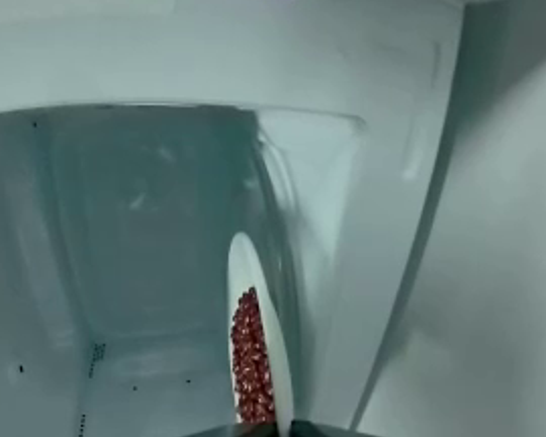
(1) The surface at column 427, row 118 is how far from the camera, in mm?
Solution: 87 mm
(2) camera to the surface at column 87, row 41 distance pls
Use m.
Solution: 0.057 m
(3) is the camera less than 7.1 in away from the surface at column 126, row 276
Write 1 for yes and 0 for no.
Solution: 0
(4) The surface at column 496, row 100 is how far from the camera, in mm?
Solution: 79 mm
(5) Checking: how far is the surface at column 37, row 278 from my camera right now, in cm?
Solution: 26.8 cm
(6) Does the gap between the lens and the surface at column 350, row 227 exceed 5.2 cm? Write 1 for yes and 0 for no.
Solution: 1
